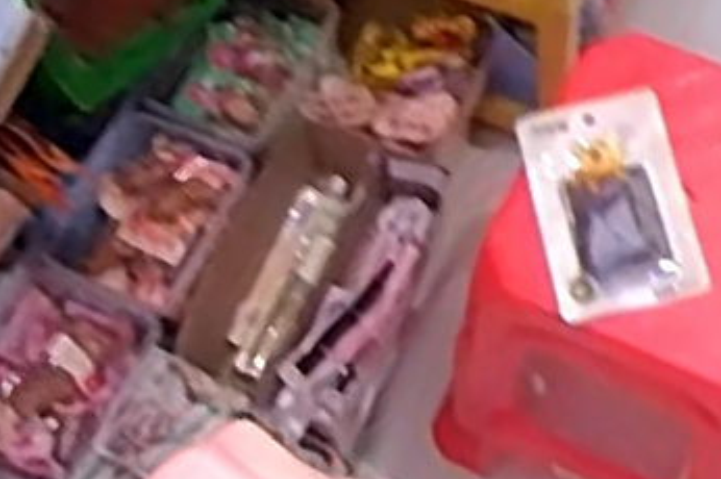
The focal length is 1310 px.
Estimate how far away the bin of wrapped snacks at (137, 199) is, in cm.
141.6
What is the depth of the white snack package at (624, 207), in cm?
113.7
